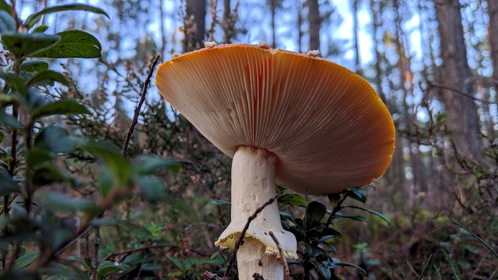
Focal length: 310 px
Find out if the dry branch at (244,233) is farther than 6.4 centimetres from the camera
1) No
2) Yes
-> 2)
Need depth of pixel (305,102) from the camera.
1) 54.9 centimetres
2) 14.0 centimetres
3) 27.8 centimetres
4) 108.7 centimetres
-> 2)
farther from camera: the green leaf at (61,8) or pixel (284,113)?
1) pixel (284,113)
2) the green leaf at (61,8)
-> 1)
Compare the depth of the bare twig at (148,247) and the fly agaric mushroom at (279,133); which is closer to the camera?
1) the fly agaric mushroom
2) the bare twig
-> 1)
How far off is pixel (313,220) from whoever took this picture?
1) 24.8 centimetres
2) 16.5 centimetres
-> 2)
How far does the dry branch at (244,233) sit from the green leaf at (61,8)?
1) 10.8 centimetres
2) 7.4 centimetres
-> 1)
